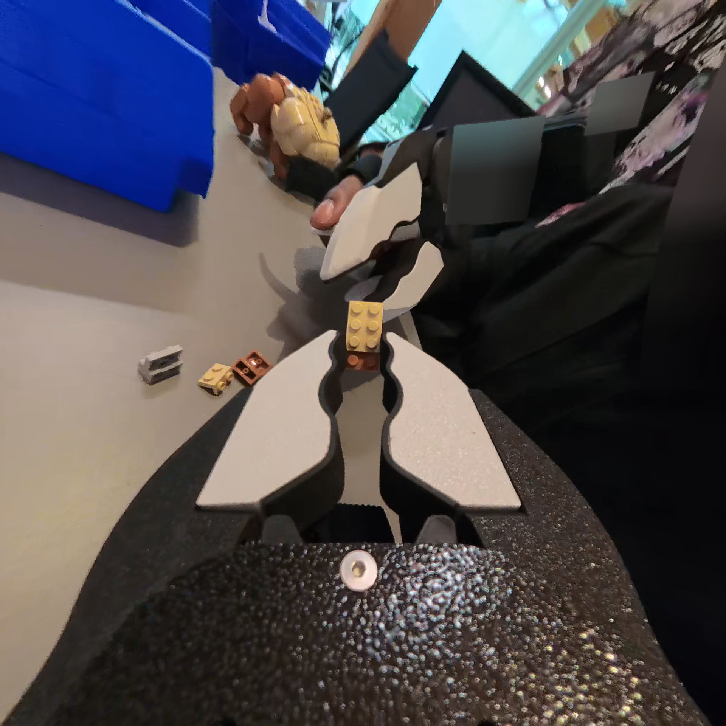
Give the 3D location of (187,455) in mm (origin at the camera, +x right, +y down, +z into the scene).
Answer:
(-41, 22, 72)

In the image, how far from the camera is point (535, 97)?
3.11 m

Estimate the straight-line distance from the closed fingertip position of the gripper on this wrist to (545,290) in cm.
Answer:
25.6

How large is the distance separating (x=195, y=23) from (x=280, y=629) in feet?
1.42

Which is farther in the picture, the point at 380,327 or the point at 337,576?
the point at 380,327

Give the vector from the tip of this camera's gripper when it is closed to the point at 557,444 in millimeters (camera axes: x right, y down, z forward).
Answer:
(163, 79, 111)

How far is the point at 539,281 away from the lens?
323mm

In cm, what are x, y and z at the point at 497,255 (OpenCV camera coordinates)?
(17.1, -13.7, 38.7)

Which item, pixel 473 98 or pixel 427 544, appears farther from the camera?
pixel 473 98

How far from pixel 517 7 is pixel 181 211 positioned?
16.200 ft

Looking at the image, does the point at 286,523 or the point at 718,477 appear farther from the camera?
the point at 718,477

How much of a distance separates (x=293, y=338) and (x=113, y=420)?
0.388 feet

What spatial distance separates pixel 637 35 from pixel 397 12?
38.56 inches

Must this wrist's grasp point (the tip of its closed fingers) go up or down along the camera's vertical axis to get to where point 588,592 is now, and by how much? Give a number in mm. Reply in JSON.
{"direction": "down", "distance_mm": 49}

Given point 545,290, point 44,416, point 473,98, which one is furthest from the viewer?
point 473,98

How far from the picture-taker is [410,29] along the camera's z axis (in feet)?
3.98

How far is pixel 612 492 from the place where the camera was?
0.714 feet

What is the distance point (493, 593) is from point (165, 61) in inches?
9.38

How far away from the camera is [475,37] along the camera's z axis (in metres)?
3.33

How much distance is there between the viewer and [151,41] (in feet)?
0.46

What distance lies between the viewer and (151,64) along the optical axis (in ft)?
0.49

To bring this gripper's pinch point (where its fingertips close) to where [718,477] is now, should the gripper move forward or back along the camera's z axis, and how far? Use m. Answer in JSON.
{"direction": "forward", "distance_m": 0.041}

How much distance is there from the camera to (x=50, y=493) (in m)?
0.11

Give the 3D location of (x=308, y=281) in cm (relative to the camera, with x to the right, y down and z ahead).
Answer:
(-5.0, -7.5, 27.9)

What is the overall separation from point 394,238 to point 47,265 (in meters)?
0.20

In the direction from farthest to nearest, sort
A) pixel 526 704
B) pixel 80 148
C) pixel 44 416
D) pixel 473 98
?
1. pixel 473 98
2. pixel 80 148
3. pixel 44 416
4. pixel 526 704

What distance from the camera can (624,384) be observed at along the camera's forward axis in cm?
23.6
